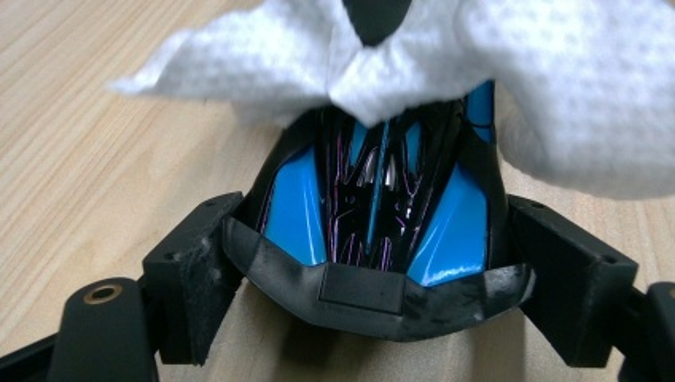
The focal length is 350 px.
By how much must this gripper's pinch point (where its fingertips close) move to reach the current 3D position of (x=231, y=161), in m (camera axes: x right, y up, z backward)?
(-0.050, 0.019, -0.017)

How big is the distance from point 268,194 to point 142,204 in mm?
69

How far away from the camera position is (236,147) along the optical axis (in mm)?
134

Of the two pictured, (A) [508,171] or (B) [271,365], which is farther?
(A) [508,171]

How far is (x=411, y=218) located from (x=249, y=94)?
0.162 ft

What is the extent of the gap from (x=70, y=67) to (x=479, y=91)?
184mm

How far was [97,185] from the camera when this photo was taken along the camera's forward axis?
12.9cm

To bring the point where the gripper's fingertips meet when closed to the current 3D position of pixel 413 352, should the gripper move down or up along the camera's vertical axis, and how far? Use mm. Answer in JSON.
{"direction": "down", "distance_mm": 37}

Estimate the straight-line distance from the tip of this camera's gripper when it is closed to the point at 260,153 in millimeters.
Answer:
48

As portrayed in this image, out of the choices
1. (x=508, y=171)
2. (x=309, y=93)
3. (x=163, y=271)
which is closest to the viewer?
(x=163, y=271)

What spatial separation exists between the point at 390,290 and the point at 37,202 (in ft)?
0.452

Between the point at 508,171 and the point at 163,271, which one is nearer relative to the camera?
the point at 163,271

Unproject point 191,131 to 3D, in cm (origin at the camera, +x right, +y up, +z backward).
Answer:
(-5.9, 2.4, -13.9)

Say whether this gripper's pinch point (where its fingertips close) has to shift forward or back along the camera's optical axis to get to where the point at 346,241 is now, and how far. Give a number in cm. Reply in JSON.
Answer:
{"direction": "back", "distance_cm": 3.9}

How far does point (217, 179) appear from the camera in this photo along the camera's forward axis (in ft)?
0.418

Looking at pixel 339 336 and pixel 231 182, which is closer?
pixel 339 336

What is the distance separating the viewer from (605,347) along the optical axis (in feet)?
0.205

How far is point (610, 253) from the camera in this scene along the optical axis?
0.199 ft

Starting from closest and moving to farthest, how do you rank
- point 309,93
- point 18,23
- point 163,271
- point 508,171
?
point 163,271 < point 309,93 < point 508,171 < point 18,23

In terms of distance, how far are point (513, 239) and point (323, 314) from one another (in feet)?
0.152

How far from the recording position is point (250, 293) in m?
0.105

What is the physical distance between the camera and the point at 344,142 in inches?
3.33

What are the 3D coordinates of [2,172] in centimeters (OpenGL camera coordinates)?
(-13.2, 0.7, -13.6)

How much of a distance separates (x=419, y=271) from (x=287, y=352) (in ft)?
0.164

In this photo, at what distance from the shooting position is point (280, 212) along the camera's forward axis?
0.079 m

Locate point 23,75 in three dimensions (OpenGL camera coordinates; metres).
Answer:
(-0.150, 0.055, -0.164)

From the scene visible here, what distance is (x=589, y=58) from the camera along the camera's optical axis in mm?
67
